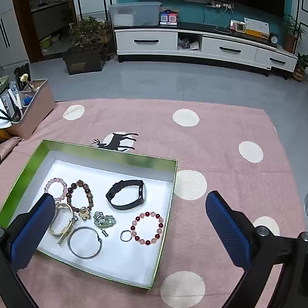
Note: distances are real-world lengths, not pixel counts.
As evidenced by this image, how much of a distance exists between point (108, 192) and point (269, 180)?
13.91 inches

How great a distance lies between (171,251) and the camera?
0.909ft

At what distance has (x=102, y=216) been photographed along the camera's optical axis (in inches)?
11.93

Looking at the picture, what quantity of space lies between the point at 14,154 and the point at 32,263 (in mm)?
308

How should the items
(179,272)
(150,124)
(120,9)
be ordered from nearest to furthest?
(179,272) → (150,124) → (120,9)

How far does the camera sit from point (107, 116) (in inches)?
19.15

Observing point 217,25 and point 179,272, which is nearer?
point 179,272

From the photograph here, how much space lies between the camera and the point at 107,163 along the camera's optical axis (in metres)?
0.346

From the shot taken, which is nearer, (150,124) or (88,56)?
(150,124)

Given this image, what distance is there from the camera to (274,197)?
0.332m

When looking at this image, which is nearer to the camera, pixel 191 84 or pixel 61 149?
pixel 61 149

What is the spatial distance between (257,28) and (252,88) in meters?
0.803

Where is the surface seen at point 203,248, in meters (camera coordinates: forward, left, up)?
(0.277, -0.090, -0.164)

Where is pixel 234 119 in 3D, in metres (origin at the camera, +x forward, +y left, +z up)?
(0.484, -0.235, 0.095)

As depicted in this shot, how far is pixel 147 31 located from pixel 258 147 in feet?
5.028

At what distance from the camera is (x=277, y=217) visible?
11.93 inches

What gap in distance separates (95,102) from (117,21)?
4.524 feet

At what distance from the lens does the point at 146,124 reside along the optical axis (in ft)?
1.538

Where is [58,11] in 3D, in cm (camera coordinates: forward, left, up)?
(227.3, 172.5, 271.1)

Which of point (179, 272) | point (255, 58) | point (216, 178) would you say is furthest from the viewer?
point (255, 58)

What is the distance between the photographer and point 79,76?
1.574 meters

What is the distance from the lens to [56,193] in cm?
33.2

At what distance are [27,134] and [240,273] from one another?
0.607m
